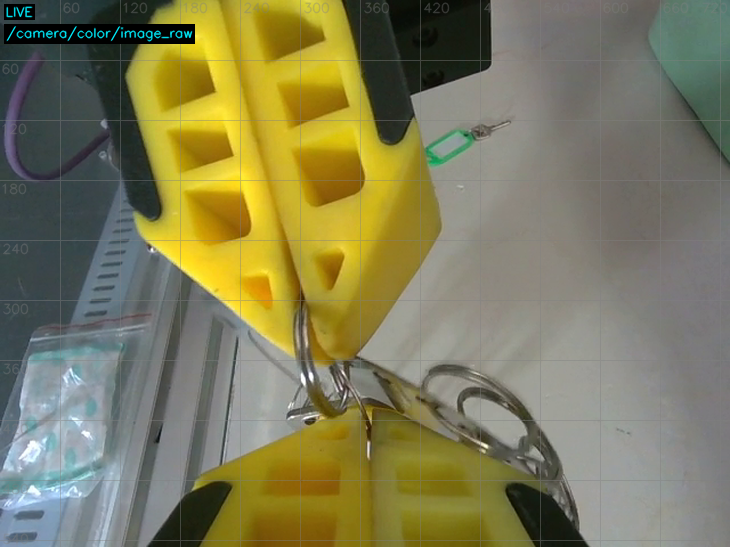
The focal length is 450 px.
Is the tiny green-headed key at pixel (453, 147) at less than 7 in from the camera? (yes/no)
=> No
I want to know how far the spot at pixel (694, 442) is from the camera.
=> 9.3 in
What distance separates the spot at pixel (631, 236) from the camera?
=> 12.0 in
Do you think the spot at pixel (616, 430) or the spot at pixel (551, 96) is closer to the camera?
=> The spot at pixel (616, 430)
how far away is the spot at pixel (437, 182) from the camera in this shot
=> 13.9 in
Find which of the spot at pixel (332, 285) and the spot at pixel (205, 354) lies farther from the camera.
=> The spot at pixel (205, 354)
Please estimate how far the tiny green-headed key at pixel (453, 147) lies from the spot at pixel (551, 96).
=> 4.1 in
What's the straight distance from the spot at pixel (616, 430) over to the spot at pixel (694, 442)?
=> 1.5 in
